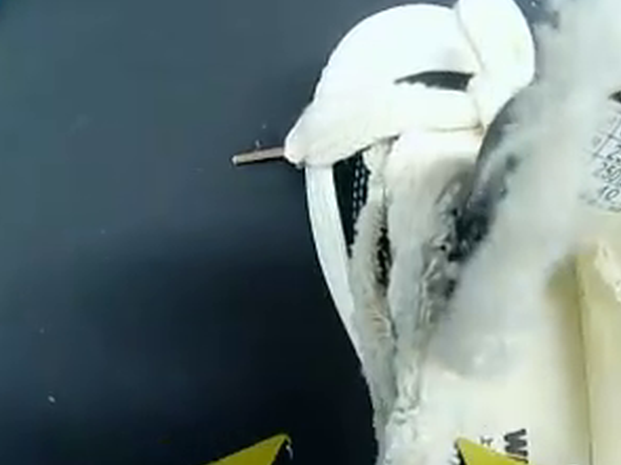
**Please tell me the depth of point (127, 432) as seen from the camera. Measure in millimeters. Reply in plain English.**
Looks like 146 mm.

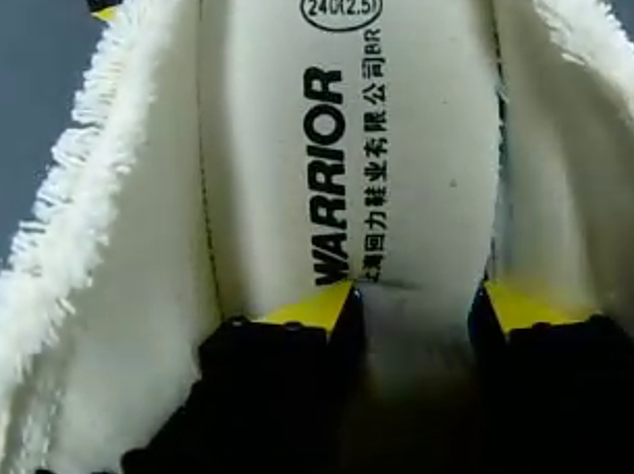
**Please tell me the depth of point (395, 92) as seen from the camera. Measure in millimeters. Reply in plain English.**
Looks like 88 mm.

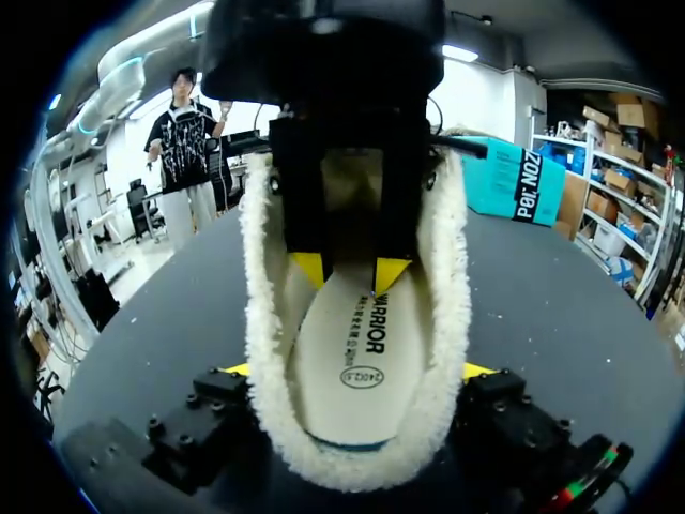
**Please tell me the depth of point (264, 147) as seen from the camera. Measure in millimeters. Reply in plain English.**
Looks like 98 mm.

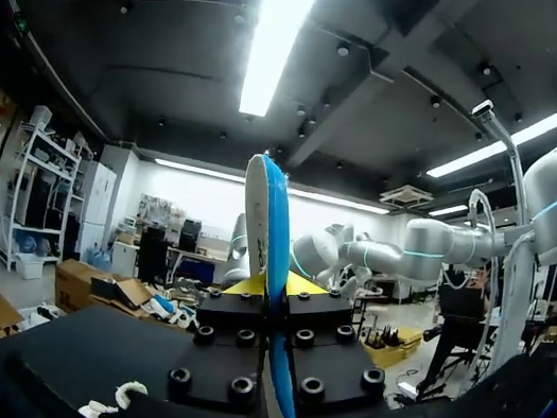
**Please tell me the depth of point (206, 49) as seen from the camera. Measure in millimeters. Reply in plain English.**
Looks like 2265 mm.

